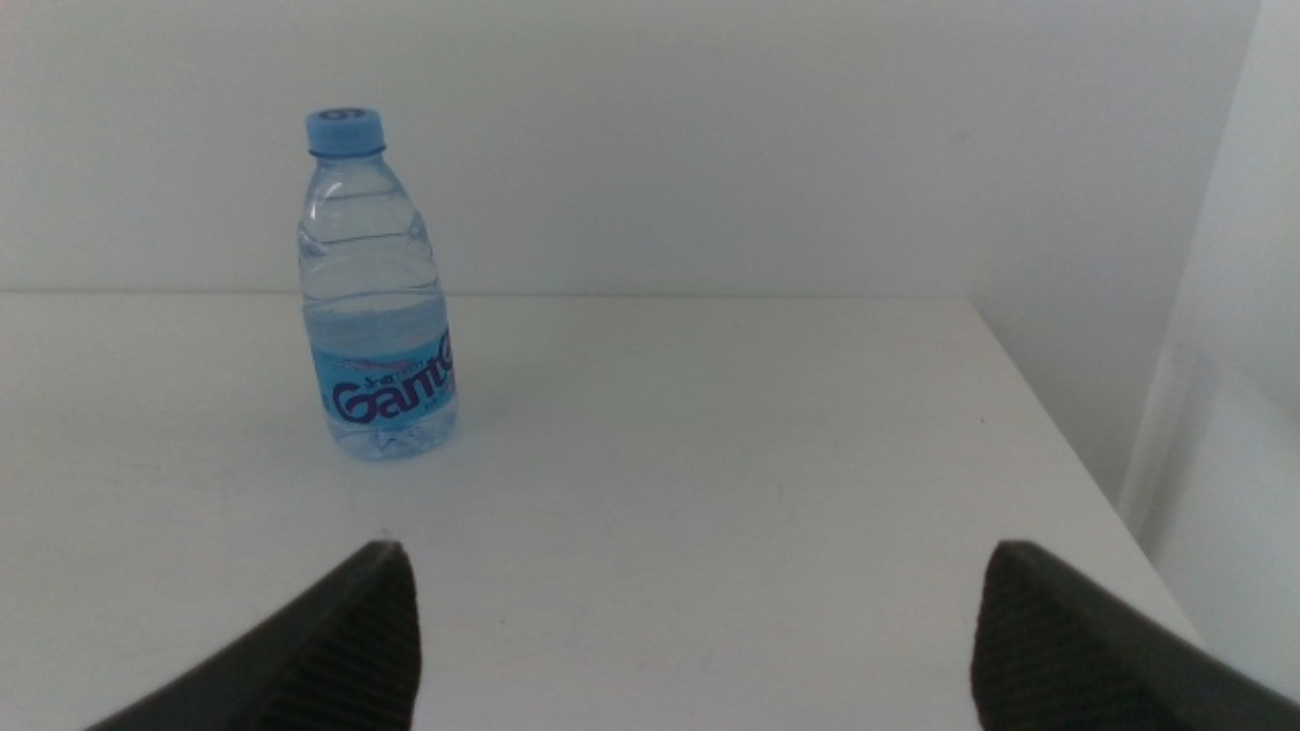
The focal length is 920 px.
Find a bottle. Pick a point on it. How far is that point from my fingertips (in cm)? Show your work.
Where the fingertips would meet: at (693, 617), depth ~ 11.9 cm
Bottle: at (368, 271), depth ~ 41.8 cm
Forward = object depth - fingertip depth = 41.8 - 11.9 = 29.9 cm
Right of the fingertips ~ -12.9 cm
Down from the fingertips ~ -7.7 cm
Total distance = sqrt(forward**2 + right**2 + down**2) = sqrt(29.9**2 + (-12.9)**2 + (-7.7)**2) = 33.5 cm
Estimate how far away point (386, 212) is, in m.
0.418
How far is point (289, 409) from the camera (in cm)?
50.7
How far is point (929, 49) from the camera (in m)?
0.561
